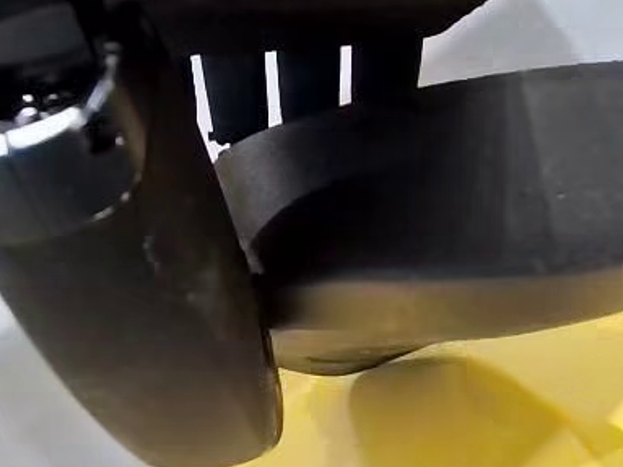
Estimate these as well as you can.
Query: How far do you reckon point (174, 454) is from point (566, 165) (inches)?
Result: 3.4 inches
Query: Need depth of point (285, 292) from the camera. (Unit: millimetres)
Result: 85 millimetres
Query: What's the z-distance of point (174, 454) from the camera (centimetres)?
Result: 9.3 centimetres
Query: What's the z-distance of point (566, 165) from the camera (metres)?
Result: 0.081 metres
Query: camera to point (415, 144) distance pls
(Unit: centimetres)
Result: 8.5 centimetres
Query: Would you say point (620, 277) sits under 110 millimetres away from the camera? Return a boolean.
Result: true
